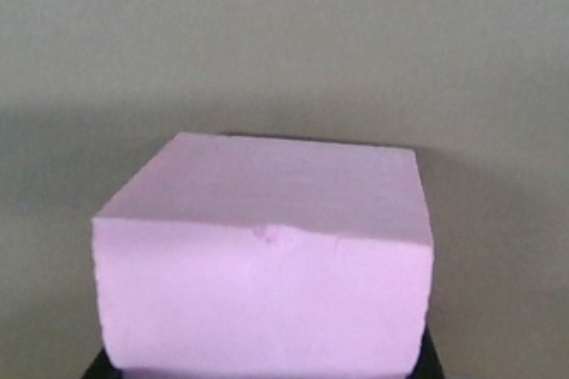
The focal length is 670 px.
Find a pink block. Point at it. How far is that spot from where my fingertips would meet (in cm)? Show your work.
Where the fingertips would meet: pixel (273, 336), depth ≈ 16.4 cm
Pink block: pixel (257, 259), depth ≈ 11.4 cm
Ahead = object depth - fingertip depth = 11.4 - 16.4 = -5.0 cm
Right of the fingertips ≈ 0.1 cm
Down from the fingertips ≈ -3.1 cm
Distance = √(ahead² + right² + down²) = √((-5.0)² + 0.1² + (-3.1)²) = 5.9 cm
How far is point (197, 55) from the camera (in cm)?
18.9
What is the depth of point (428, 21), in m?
0.181
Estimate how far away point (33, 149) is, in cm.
19.8
